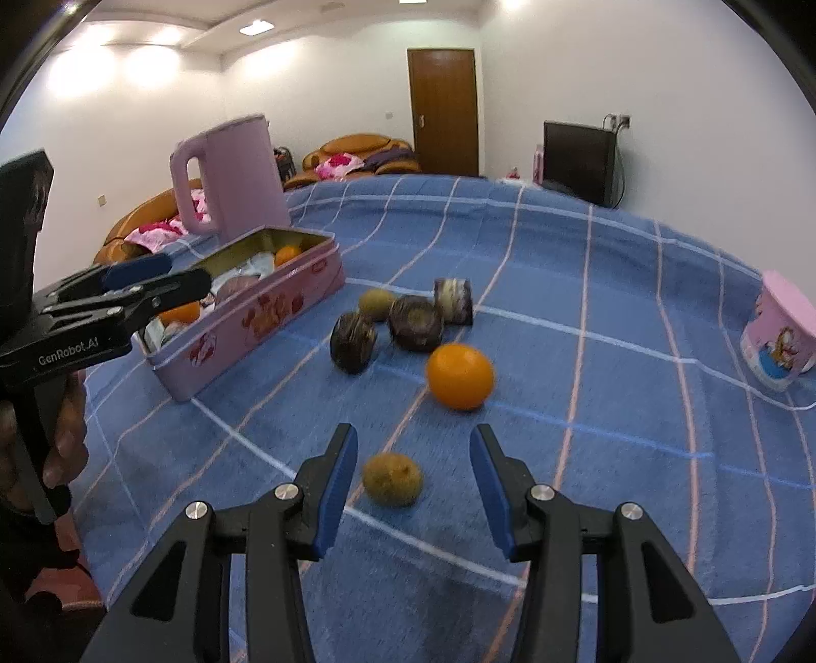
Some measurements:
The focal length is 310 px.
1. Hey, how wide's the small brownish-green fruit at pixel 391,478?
2.8 centimetres
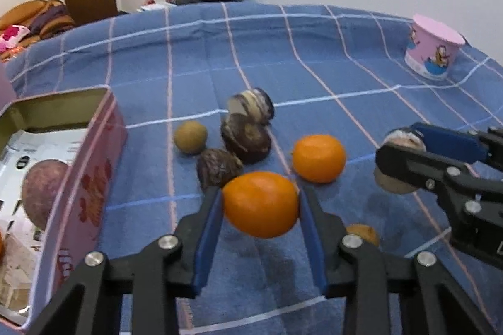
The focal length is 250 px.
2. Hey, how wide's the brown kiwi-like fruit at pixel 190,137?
2.8 centimetres
